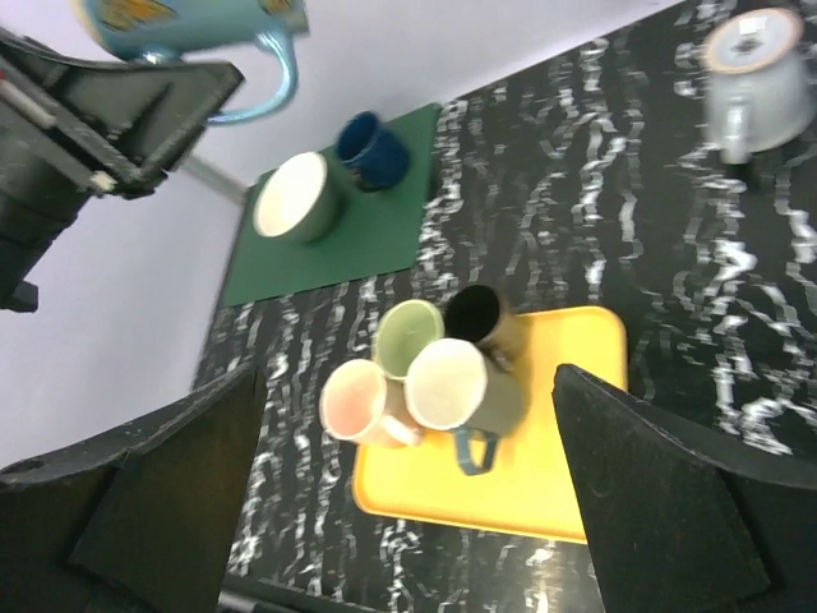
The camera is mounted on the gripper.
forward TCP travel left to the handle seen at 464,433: 11.5 cm.
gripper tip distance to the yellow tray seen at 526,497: 38.0 cm.
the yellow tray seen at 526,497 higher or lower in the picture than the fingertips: Lower.
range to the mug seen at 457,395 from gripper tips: 30.2 cm.
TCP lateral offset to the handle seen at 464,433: Right 4.5 cm.
